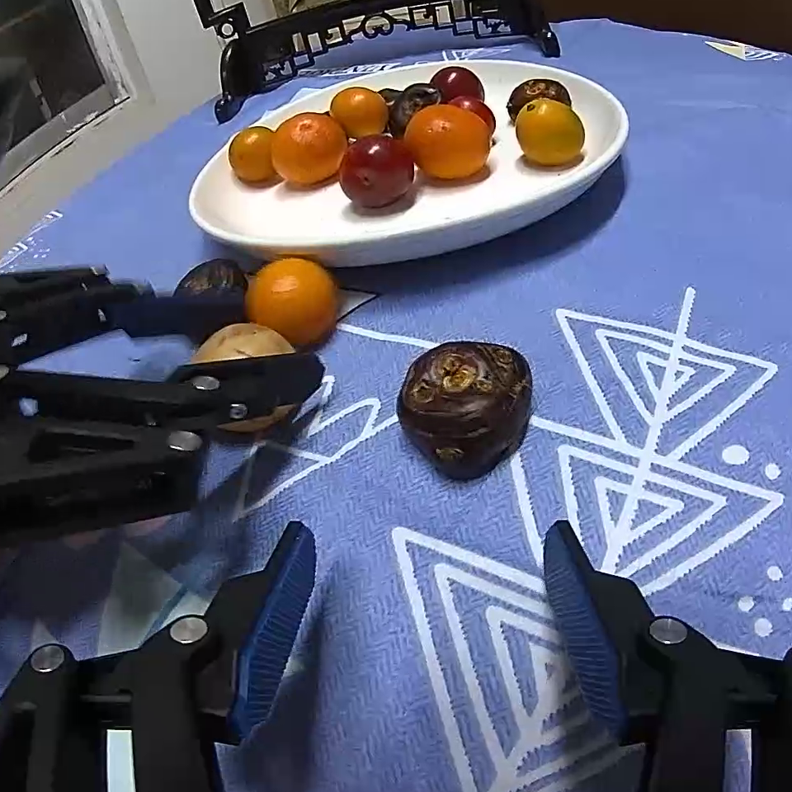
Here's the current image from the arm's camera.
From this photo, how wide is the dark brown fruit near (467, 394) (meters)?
0.040
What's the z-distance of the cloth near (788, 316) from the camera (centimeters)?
16.6
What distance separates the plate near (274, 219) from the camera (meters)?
0.269
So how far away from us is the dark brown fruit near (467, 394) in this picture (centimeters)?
14.6
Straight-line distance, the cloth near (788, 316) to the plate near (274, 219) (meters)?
0.265
